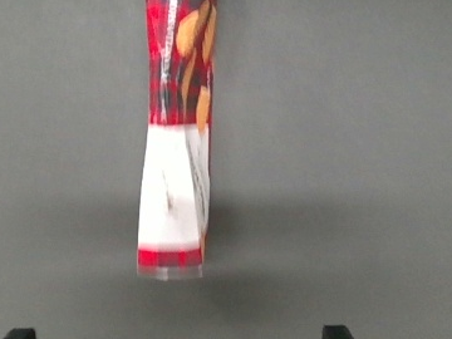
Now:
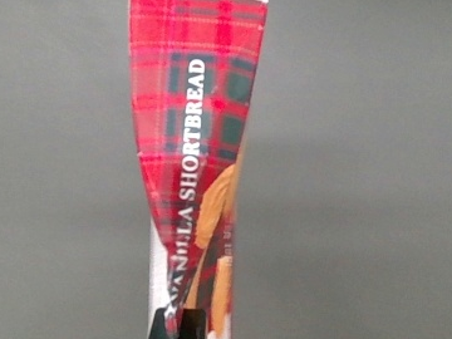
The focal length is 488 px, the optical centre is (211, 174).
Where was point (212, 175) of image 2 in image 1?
moved
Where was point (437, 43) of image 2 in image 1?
out of view
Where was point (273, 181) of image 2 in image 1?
[421, 266]
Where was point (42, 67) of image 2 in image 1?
[97, 102]
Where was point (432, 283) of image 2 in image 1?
out of view
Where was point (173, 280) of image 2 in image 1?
moved
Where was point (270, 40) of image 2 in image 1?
[426, 68]
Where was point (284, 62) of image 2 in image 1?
[444, 98]
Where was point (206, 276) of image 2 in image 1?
moved
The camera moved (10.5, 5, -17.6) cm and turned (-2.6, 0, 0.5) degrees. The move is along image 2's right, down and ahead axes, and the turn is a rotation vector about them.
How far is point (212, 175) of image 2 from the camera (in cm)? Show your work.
Same point in image 1: it moved, so can't triangulate
Estimated depth ≈ 14.0 cm
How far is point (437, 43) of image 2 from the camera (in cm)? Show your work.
Same point in image 1: out of view, so can't triangulate
Estimated depth ≈ 56.9 cm
